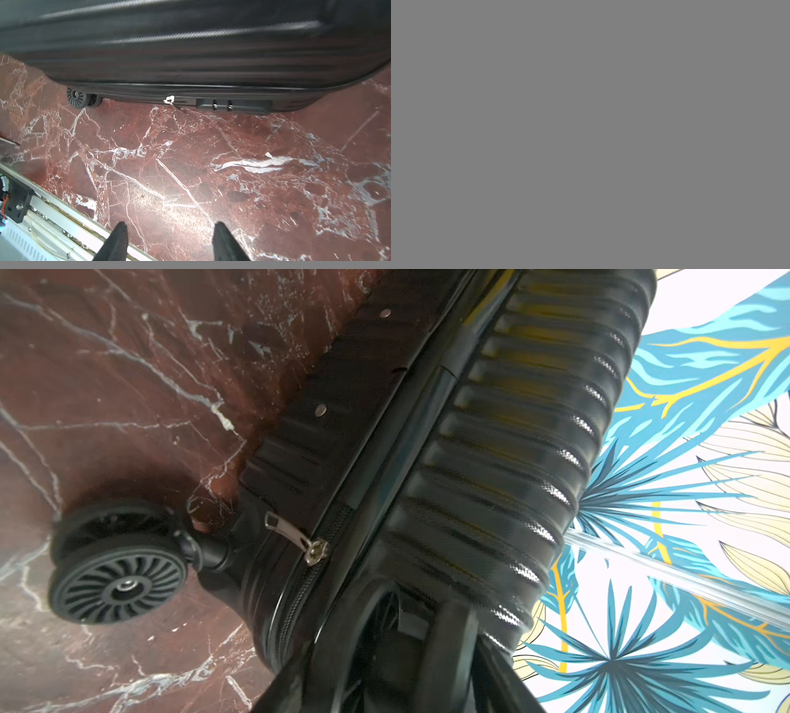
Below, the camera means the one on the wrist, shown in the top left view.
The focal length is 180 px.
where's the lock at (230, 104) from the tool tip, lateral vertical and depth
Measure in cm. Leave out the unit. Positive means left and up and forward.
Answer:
[-6.5, +2.1, +12.5]
